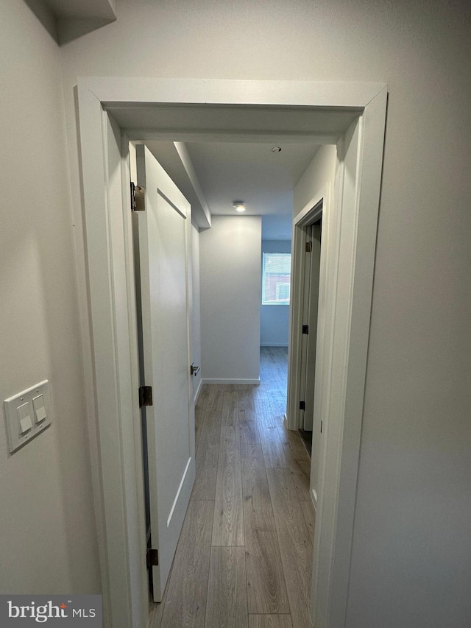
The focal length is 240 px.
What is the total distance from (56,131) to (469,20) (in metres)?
1.29

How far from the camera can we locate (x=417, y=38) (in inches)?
28.5

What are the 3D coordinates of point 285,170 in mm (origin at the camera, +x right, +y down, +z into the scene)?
(413, -1195, 1969)

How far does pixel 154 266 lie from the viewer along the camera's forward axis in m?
1.03

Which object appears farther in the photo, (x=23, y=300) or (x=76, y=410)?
(x=76, y=410)

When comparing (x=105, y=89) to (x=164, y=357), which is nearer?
(x=105, y=89)

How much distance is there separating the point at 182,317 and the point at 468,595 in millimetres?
1776

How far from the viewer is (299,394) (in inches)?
100

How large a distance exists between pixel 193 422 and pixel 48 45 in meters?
1.89

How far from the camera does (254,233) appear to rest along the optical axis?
3.36 metres

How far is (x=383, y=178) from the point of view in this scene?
0.77 meters

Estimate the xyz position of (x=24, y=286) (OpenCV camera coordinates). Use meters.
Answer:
(-0.55, -0.07, 0.62)

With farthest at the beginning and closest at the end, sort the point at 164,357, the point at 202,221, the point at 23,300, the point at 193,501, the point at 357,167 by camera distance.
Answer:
the point at 202,221 > the point at 193,501 > the point at 164,357 > the point at 357,167 > the point at 23,300

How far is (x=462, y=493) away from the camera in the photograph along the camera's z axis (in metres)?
0.90

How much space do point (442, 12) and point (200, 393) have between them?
140 inches

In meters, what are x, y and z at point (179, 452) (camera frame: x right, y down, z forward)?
(-0.34, 0.84, 1.43)

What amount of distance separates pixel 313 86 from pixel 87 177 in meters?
0.75

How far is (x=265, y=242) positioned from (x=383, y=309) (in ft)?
17.0

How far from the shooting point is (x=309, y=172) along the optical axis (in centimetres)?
185

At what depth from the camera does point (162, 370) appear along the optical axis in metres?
1.13

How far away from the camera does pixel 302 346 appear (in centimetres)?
245

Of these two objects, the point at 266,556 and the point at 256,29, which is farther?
the point at 266,556

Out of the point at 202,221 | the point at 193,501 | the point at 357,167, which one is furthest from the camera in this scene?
the point at 202,221
